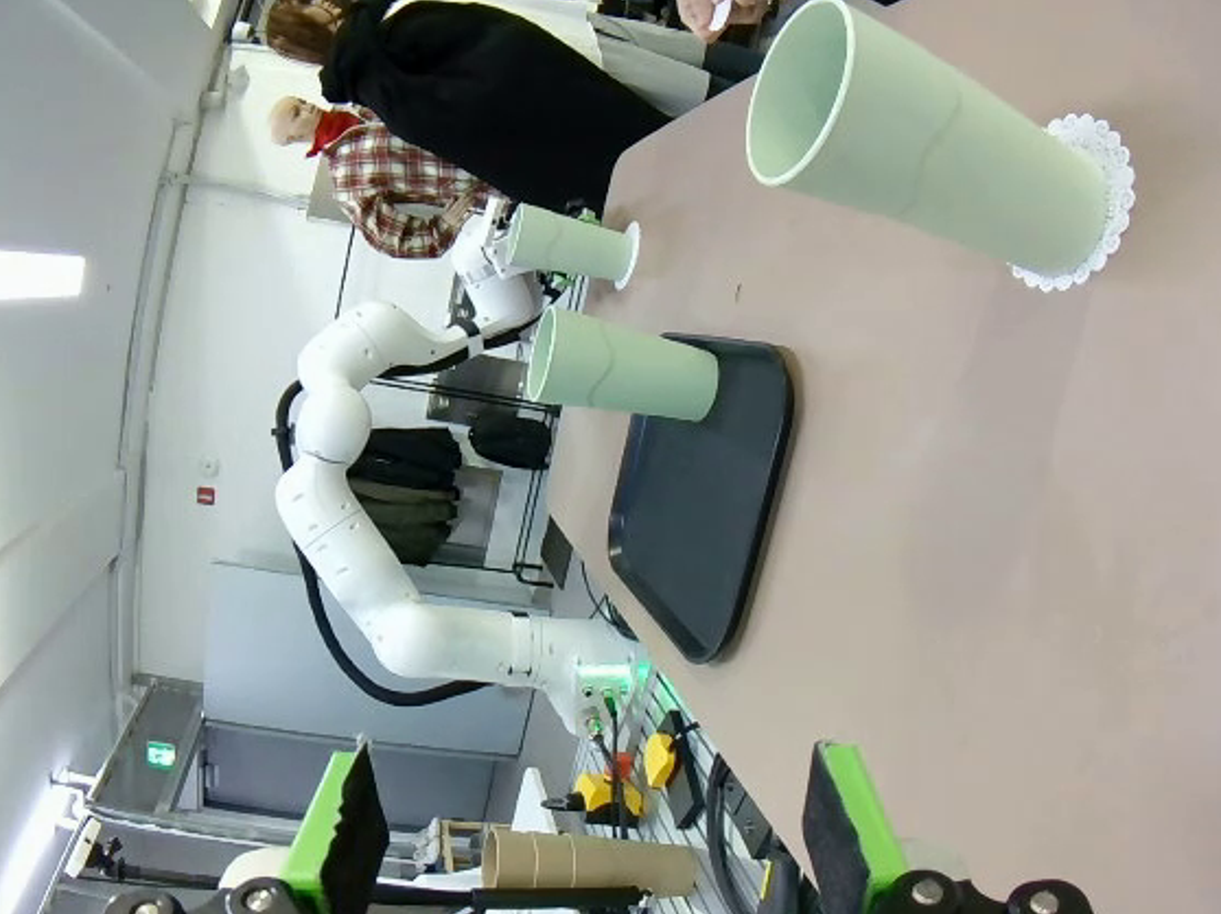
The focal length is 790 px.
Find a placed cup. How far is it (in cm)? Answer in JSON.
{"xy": [591, 361], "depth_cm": 65.0}
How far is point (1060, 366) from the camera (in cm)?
32.0
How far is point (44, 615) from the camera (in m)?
3.134
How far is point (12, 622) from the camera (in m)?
2.806
